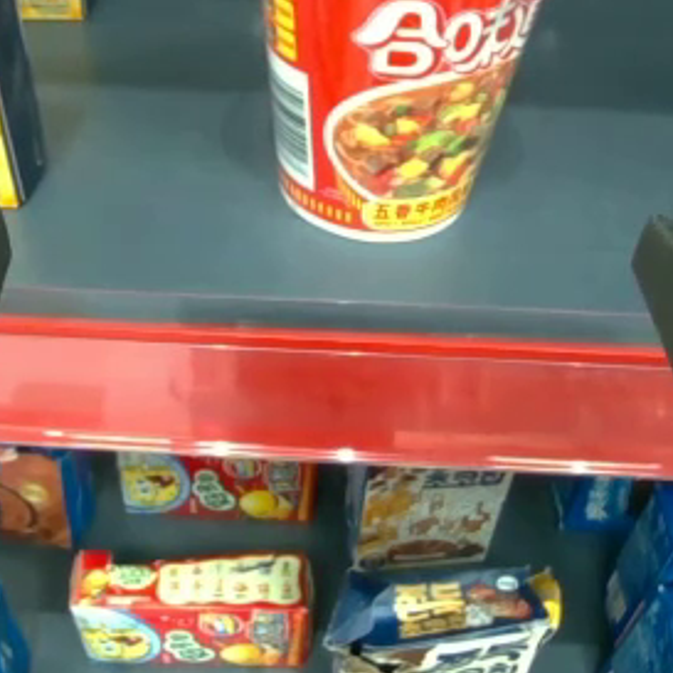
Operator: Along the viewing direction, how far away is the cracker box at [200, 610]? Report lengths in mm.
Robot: 499 millimeters
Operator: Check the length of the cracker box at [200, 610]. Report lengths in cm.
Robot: 14.8 centimeters
